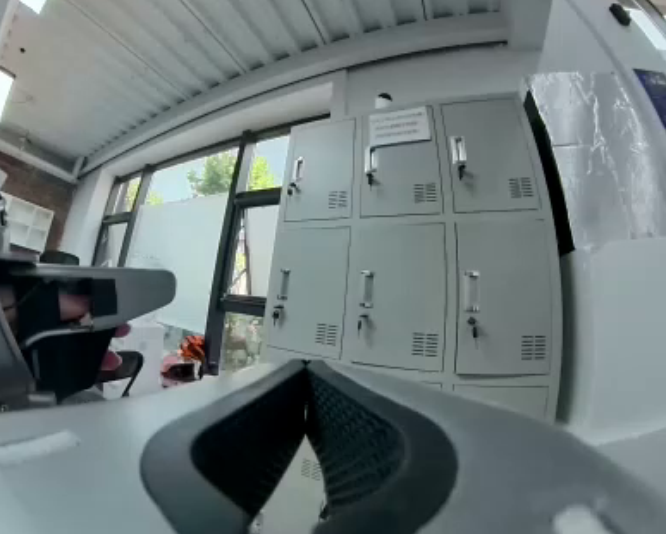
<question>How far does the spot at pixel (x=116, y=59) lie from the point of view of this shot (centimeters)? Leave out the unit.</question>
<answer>134.1</answer>
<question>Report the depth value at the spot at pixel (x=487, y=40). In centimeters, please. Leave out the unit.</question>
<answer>113.8</answer>
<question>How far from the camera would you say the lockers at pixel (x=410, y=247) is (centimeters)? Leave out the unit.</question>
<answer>75.9</answer>
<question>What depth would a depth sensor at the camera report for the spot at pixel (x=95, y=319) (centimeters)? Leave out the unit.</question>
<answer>9.7</answer>
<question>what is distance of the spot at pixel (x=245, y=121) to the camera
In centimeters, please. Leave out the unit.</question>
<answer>194.8</answer>
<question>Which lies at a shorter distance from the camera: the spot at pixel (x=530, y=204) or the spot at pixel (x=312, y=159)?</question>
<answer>spot at pixel (x=530, y=204)</answer>
